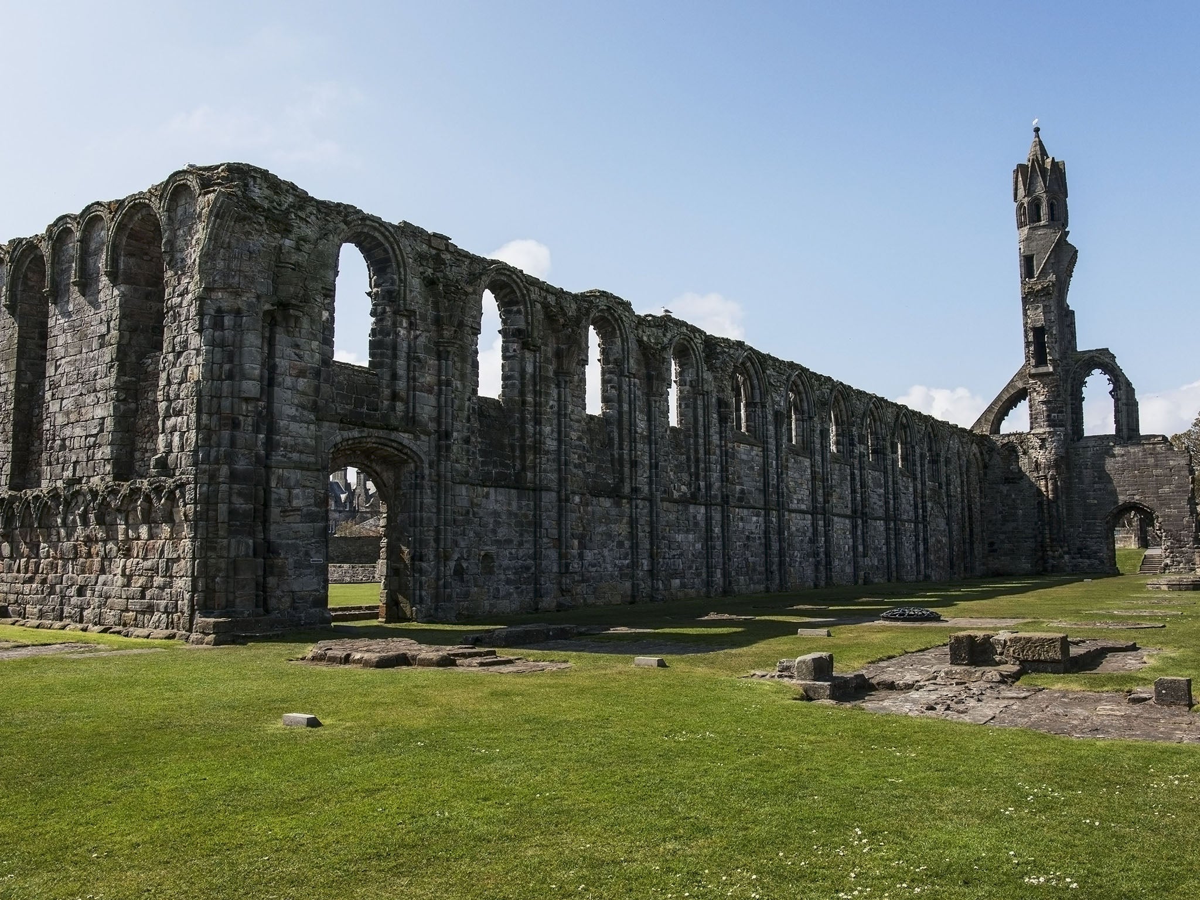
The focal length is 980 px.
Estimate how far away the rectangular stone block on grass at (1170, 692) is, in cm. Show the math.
Endpoints: (1153, 692), (1191, 692)
Physical size ≈ 31.1 cm
Size in the image = 1191 - 1153 = 38 px
Depth = focal length × physical size / size in the image = 980 × 31.1 / 38 = 802.1 cm
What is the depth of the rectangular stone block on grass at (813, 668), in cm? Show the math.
Endpoints: (794, 667), (833, 667)
Physical size ≈ 37.4 cm
Size in the image = 833 - 794 = 39 px
Depth = focal length × physical size / size in the image = 980 × 37.4 / 39 = 939.8 cm
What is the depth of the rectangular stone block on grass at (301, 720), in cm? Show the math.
Endpoints: (281, 720), (321, 721)
Physical size ≈ 29.9 cm
Size in the image = √((321 - 281)² + (721 - 720)²) = 40 px
Depth = focal length × physical size / size in the image = 980 × 29.9 / 40 = 732.5 cm
